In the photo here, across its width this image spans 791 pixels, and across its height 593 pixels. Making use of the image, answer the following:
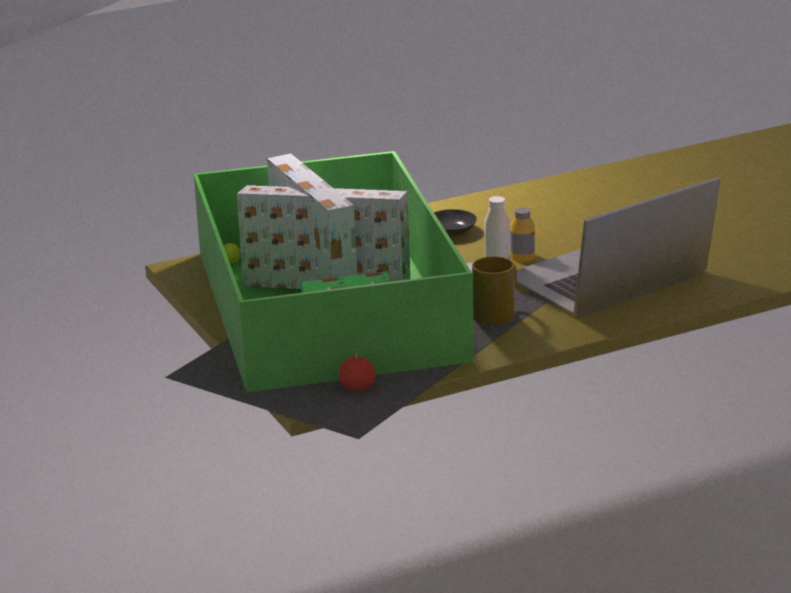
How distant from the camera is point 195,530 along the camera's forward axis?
13.995ft

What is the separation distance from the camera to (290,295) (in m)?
3.245

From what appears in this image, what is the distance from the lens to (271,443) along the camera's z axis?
15.105 feet

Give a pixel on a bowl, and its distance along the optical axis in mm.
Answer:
(456, 221), 3918 mm

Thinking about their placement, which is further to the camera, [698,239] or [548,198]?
[548,198]

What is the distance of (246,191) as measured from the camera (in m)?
3.611

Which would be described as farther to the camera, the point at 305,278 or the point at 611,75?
the point at 611,75

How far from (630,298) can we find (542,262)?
215 millimetres

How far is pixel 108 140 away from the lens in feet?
21.282

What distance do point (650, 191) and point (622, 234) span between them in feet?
1.930

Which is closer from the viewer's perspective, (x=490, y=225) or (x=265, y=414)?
(x=490, y=225)

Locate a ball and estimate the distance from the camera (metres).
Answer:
(232, 252), 3.748 metres

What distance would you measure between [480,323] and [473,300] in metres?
0.042

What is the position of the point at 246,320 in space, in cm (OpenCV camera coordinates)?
(-25.0, 3.9, 324.3)

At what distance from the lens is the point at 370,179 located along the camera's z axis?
12.590 ft

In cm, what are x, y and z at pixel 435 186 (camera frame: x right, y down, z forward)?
(12.4, -34.2, 602.4)

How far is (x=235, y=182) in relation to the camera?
3777mm

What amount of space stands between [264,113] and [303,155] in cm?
43.4

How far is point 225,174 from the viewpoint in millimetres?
3765
